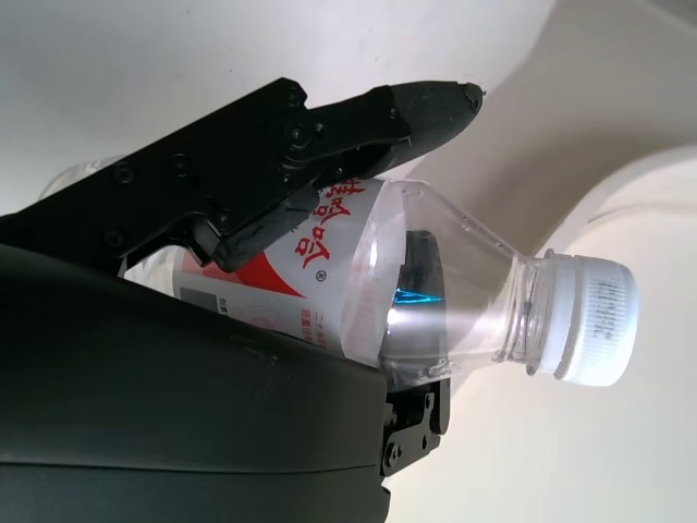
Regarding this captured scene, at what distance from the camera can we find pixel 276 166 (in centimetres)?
8.1

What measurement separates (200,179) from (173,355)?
0.033 meters

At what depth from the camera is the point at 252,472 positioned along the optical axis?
67 millimetres

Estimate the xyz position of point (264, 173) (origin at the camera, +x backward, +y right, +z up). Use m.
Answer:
(-0.080, -0.017, 0.017)

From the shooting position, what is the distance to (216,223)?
75mm

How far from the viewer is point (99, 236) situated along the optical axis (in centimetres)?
6.8

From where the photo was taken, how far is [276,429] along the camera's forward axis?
70 mm

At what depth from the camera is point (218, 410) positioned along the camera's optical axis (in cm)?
6.2

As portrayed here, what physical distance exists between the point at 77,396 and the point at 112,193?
3.5cm

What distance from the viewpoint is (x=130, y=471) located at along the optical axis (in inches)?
2.07

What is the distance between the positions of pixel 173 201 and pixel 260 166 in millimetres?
17

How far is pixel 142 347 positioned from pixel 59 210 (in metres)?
0.029

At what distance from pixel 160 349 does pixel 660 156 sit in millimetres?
983

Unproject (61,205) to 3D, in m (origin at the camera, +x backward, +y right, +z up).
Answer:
(-0.066, -0.046, 0.009)

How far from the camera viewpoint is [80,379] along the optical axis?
4.9cm

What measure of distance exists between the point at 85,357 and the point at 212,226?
32 mm

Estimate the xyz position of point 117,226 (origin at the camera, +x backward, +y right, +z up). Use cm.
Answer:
(-6.9, -3.9, 0.6)

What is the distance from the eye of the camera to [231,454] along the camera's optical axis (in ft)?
0.209
